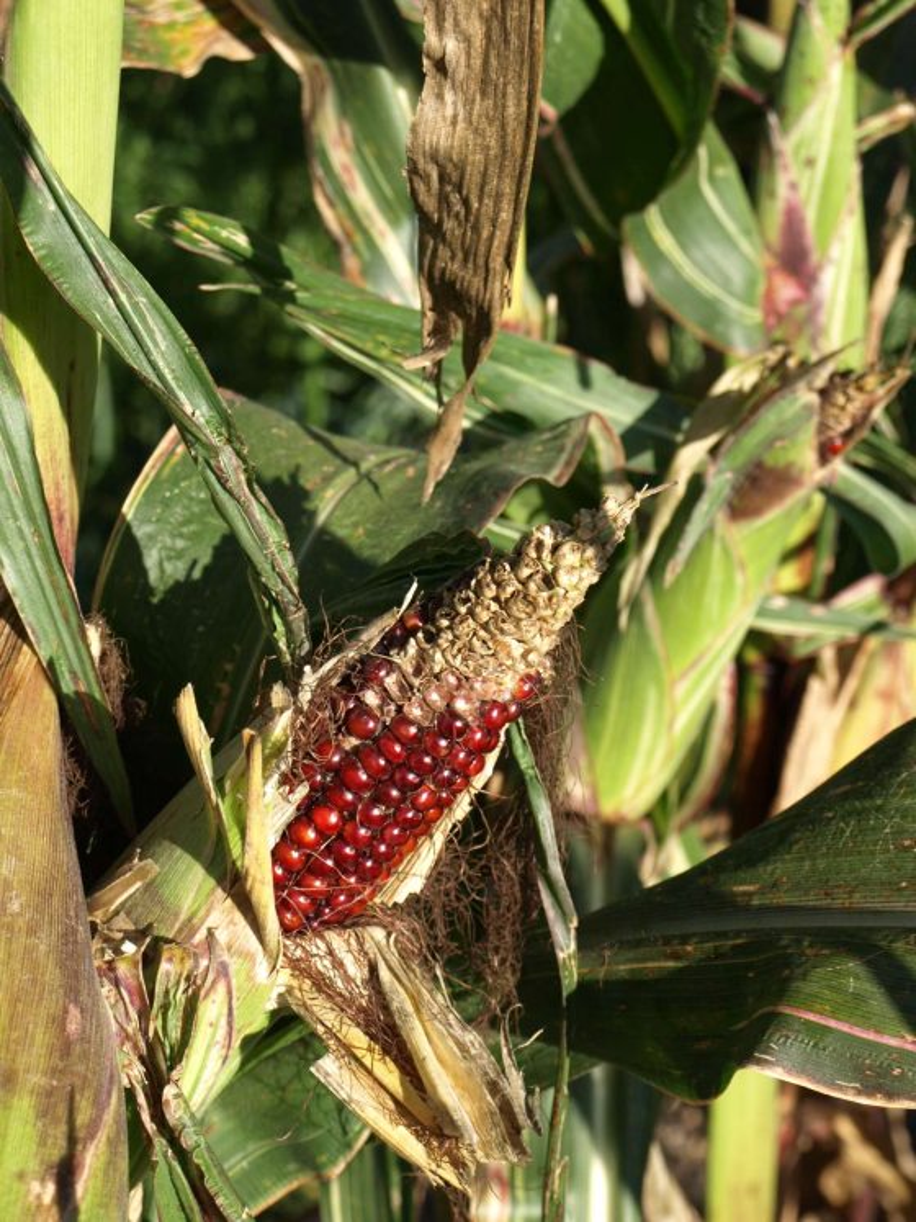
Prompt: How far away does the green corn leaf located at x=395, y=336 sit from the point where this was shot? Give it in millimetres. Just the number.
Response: 659

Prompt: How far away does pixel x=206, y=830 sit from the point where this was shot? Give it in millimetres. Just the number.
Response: 494

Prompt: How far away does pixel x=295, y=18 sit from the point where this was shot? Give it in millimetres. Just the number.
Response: 729

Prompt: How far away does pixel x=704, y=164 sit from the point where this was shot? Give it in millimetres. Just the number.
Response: 745

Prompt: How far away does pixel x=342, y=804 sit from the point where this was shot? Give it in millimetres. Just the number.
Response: 494

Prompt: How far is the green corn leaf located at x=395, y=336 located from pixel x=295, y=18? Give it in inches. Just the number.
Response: 5.8

